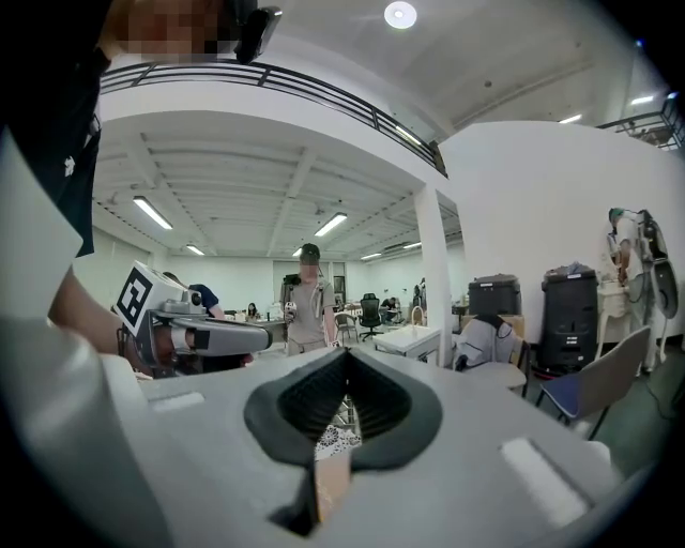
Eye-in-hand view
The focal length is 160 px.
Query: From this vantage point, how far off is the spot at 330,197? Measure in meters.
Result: About 2.603 m.
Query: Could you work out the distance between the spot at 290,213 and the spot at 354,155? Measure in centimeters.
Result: Close to 196.1 cm.
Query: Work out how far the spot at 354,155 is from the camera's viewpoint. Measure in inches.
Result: About 56.1 in from the camera.
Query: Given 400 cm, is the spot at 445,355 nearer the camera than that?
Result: Yes.
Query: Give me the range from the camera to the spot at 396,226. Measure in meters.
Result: About 4.062 m.
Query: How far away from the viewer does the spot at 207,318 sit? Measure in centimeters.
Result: Somewhere near 17.4 cm.
